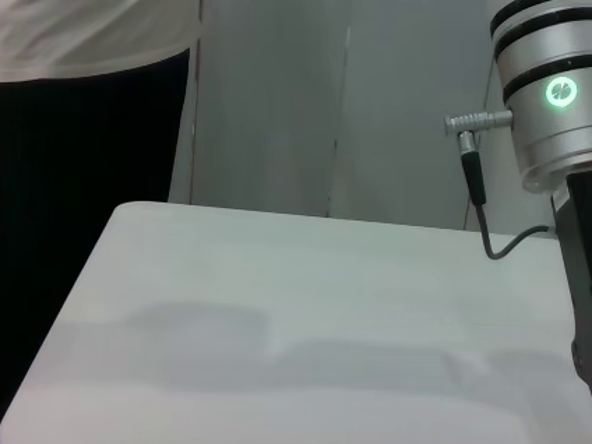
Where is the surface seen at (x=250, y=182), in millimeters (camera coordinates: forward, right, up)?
(1967, -105, 92)

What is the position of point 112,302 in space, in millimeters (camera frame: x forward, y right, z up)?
(593, -125, -55)

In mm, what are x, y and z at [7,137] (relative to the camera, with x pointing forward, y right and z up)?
(1143, -375, 111)

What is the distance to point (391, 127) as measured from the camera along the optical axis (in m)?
1.92

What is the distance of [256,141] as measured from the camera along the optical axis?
1935 mm

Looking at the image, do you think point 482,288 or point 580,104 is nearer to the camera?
point 580,104

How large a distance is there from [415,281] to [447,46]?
125.3cm

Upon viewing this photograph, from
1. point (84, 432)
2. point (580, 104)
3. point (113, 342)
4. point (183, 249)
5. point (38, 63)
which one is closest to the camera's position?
point (580, 104)

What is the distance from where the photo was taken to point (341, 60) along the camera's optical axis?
1.87 meters

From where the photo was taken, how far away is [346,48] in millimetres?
1863

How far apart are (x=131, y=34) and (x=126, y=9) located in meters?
0.04

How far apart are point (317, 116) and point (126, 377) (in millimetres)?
1459

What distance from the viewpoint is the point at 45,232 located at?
3.945 ft

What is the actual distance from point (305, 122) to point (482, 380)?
141.3 cm

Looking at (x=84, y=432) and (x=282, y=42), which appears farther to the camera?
(x=282, y=42)

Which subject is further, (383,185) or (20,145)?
(383,185)

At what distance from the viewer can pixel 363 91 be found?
74.46 inches

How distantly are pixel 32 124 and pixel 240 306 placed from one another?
62.6 centimetres

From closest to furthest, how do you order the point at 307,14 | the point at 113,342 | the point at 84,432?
the point at 84,432, the point at 113,342, the point at 307,14

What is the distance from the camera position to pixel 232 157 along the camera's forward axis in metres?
1.94

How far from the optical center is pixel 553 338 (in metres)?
0.63

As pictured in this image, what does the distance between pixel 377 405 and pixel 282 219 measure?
323 millimetres

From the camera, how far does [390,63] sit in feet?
6.13
